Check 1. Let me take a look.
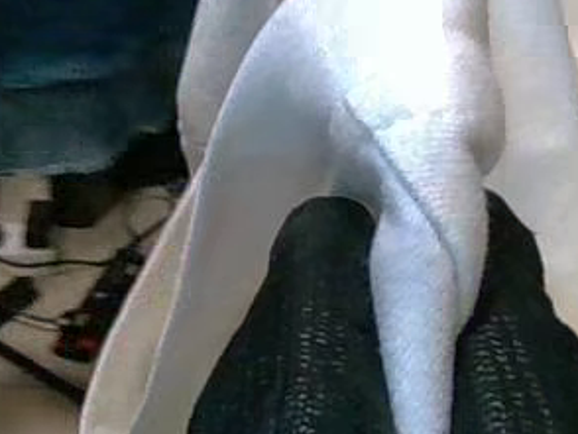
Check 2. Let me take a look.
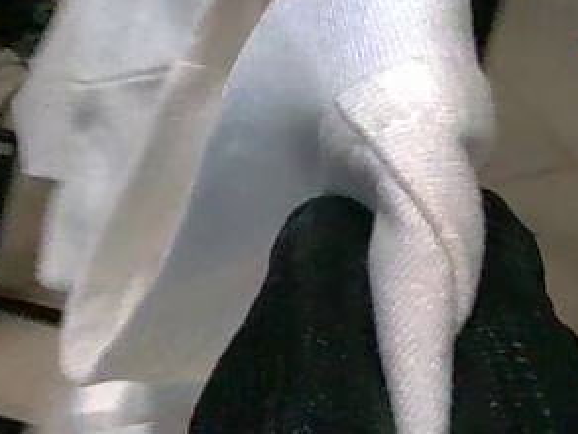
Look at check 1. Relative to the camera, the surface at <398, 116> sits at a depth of 0.072 metres.
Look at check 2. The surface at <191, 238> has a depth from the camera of 0.113 metres.
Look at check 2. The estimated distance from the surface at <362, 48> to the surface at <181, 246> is 0.052 metres.
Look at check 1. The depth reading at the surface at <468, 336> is 0.067 metres.
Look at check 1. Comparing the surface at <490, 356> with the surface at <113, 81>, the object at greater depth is the surface at <113, 81>.
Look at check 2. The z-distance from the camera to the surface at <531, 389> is 0.061 metres.
